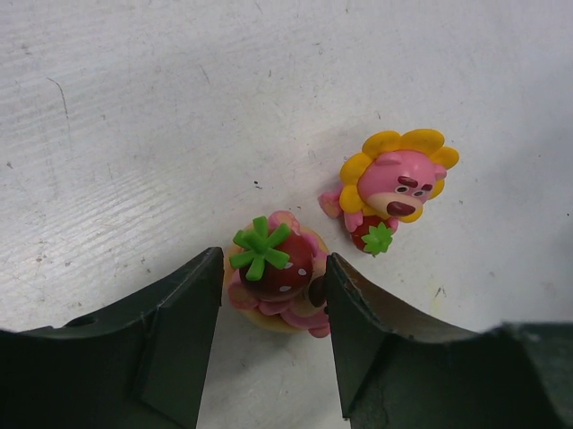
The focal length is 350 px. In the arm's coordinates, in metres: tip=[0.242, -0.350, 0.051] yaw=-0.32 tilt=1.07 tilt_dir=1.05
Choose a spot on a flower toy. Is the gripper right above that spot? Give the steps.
Flower toy: at (397, 173)
Spot straight below the gripper: (272, 258)
Offset right in the image ≈ 0.050 m
Offset up in the image ≈ 0.039 m
Image right, in the arm's axes = (cos(yaw), sin(yaw)) = (cos(-0.32), sin(-0.32)) = (0.949, -0.315)
Image up, in the arm's axes = (-sin(yaw), cos(yaw)) = (0.315, 0.949)
Move = offset right × image right + offset up × image up = 0.050 × (0.949, -0.315) + 0.039 × (0.315, 0.949) = (0.060, 0.021) m
Target = tip + move = (0.242, -0.350) + (0.060, 0.021) = (0.302, -0.329) m
Distance to move = √(0.060² + 0.021²) = 0.064 m
Lined up (within 0.02 m)? 0.064 ≥ 0.02, so no
